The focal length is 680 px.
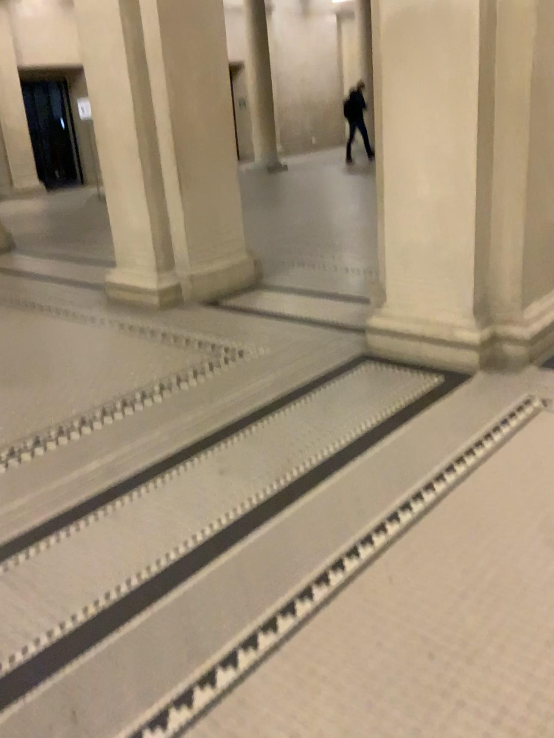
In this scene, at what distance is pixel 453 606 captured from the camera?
6.64ft

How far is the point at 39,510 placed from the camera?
107 inches

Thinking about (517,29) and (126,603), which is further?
(517,29)

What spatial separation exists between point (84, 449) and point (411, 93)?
2.38 m

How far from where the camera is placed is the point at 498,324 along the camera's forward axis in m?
3.57

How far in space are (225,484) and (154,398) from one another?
1.11 meters

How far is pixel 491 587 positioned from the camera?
2.09 meters

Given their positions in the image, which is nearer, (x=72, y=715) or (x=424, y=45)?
(x=72, y=715)

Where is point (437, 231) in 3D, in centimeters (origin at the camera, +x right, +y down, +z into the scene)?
(84, -72, 356)

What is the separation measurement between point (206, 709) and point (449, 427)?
1801 millimetres

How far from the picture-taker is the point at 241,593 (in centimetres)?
216

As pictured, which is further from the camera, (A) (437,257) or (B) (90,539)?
(A) (437,257)

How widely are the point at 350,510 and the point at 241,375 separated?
1.58 metres

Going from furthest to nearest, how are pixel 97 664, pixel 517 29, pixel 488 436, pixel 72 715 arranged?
pixel 517 29, pixel 488 436, pixel 97 664, pixel 72 715

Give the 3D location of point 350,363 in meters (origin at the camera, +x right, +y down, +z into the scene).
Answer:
(0.44, -0.04, 4.05)

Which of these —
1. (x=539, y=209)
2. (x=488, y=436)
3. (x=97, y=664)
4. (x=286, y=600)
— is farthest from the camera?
(x=539, y=209)

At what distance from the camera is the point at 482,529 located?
93.5 inches

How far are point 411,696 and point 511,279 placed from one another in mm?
2380

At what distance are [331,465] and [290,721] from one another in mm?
1319

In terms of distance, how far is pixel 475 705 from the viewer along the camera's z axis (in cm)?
169

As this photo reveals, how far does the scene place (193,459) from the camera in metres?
3.06

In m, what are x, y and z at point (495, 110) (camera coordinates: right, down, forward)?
(1.06, -1.26, 3.32)

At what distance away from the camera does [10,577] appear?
2.32 metres
